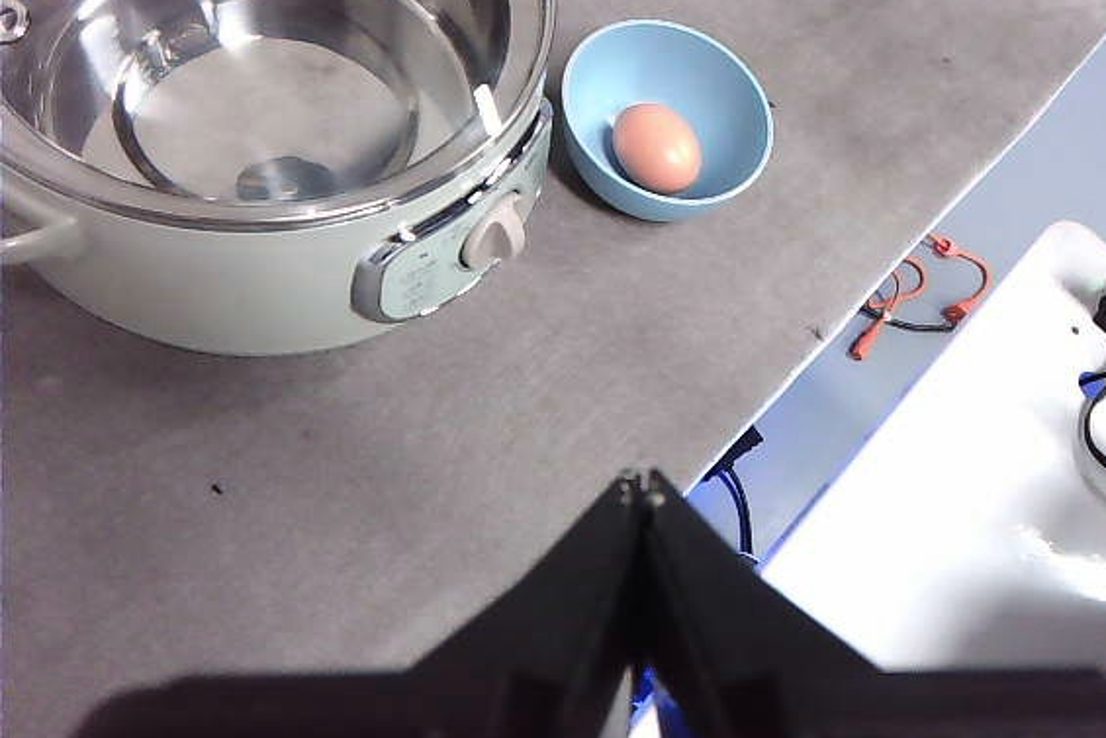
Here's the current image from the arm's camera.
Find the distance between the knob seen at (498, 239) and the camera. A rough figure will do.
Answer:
The camera is separated from the knob seen at (498, 239) by 38 centimeters.
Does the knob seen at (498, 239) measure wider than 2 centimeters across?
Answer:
yes
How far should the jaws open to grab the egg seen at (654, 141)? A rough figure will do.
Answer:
The physical width of the egg seen at (654, 141) comes out to 5 centimeters.
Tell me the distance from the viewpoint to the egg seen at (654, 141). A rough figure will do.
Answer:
The distance from the camera to the egg seen at (654, 141) is 48 centimeters.
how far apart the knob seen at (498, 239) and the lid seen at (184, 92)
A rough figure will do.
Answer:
The 3D distance between the knob seen at (498, 239) and the lid seen at (184, 92) comes to 19 centimeters.
